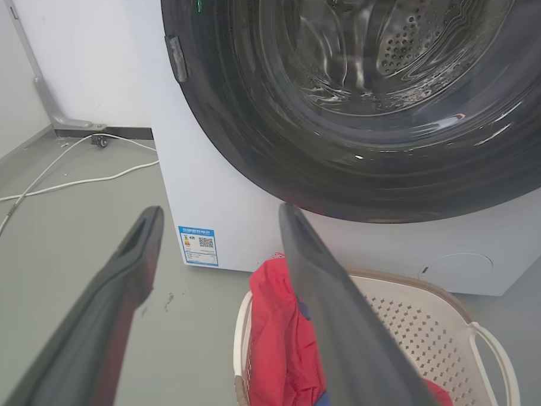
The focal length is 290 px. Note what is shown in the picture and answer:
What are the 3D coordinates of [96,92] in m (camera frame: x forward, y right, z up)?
(0.965, -0.625, 0.401)

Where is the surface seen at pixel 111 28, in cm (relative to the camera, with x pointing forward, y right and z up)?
(82.0, -48.9, 54.2)

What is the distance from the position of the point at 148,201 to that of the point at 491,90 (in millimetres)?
765

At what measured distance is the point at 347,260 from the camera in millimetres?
541

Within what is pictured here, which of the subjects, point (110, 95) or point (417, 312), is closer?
point (417, 312)

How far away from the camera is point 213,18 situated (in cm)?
28.1

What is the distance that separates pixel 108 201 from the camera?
2.622 feet

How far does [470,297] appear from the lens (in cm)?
60.8

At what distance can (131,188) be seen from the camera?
2.786 ft

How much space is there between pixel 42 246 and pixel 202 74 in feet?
2.174

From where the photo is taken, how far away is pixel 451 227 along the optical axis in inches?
18.64

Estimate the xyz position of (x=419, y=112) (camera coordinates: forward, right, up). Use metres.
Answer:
(0.398, 0.193, 0.119)

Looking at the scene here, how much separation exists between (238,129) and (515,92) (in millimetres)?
317

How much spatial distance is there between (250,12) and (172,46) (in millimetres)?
89

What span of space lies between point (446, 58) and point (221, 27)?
0.891ft

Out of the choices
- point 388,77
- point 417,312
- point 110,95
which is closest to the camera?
point 388,77

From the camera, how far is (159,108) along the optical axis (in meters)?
0.373

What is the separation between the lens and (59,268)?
2.038 ft

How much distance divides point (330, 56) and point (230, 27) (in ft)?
0.446

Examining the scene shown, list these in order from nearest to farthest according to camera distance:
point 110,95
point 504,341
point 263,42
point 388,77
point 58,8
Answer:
point 263,42, point 388,77, point 504,341, point 58,8, point 110,95

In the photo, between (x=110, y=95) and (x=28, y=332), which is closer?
(x=28, y=332)

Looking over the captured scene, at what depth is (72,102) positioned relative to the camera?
0.991 m

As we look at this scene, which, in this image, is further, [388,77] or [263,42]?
[388,77]
